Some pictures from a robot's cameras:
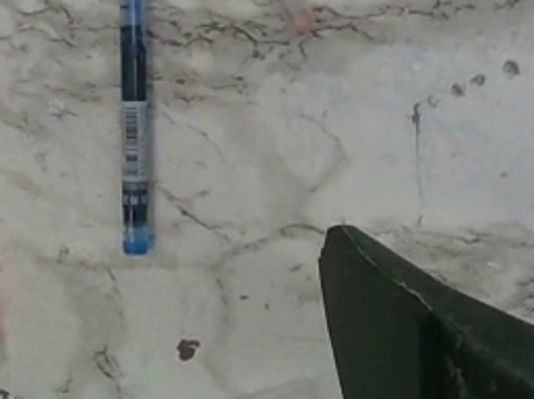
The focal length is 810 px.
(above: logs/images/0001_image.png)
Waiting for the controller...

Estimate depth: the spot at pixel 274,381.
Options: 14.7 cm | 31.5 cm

31.5 cm

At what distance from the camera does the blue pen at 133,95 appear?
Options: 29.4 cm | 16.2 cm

29.4 cm

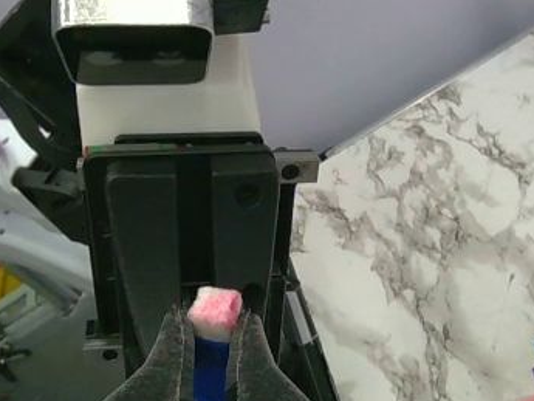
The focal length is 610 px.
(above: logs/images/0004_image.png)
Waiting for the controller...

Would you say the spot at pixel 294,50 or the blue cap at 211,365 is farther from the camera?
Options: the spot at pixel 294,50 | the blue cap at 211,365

the spot at pixel 294,50

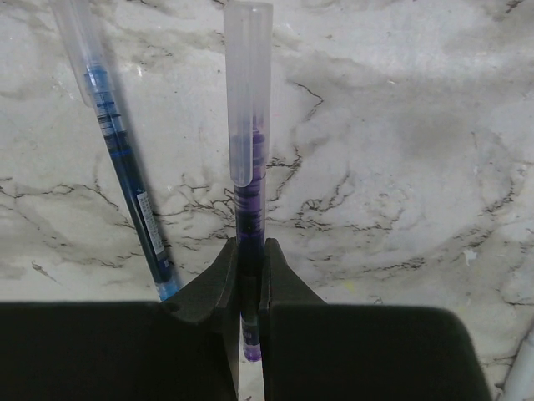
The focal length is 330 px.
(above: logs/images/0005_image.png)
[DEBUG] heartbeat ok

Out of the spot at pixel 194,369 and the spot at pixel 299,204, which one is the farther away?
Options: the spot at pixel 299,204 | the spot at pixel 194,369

the spot at pixel 299,204

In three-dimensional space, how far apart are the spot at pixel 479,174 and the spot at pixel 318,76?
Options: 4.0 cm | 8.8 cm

8.8 cm

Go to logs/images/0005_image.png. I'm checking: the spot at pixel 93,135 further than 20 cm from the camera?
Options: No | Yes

No

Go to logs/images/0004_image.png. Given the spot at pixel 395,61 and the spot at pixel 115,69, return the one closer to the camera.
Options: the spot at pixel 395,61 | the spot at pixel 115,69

the spot at pixel 115,69

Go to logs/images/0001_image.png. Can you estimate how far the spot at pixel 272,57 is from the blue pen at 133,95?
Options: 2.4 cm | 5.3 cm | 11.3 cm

5.3 cm

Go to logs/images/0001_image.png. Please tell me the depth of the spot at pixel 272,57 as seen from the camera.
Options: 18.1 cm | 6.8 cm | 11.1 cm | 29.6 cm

29.6 cm

